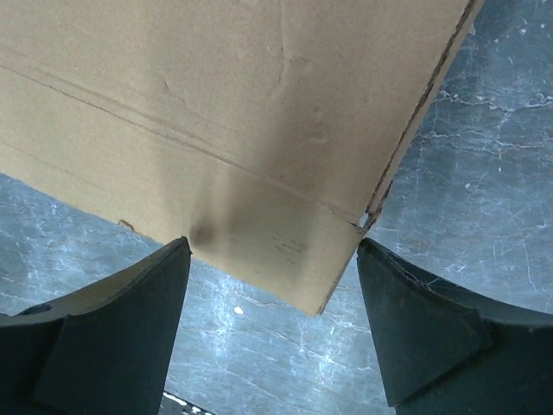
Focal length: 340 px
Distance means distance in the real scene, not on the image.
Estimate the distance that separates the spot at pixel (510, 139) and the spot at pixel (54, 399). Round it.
19 cm
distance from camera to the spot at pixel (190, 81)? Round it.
12 cm
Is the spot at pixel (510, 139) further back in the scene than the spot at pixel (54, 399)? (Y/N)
Y
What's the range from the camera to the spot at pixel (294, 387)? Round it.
28 cm
